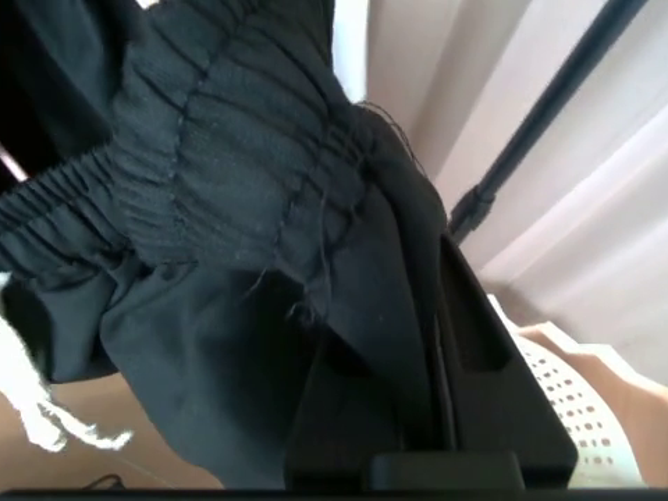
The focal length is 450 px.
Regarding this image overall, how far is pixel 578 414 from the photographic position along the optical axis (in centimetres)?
89.3

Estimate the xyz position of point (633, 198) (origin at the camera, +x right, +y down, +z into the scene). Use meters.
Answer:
(0.519, -0.090, 0.737)

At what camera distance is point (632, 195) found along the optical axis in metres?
0.736

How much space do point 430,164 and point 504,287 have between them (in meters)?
0.452

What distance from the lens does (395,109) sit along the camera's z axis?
0.846 metres

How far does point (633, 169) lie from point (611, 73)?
0.628 ft

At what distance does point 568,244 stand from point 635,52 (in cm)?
45.7

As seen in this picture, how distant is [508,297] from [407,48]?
29.15 inches

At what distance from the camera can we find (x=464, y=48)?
66.4 cm

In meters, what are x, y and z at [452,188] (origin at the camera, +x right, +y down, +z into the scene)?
(0.251, -0.130, 0.932)

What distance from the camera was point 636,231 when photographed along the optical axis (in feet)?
2.620

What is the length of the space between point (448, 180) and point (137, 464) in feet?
2.953

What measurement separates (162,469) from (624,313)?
1.101m

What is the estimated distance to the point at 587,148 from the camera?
2.293 feet

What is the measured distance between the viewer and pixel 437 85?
2.455 ft

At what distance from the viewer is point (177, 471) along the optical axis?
39.06 inches

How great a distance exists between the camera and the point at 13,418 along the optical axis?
98.8 centimetres

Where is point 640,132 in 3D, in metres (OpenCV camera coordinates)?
(0.456, -0.175, 0.631)
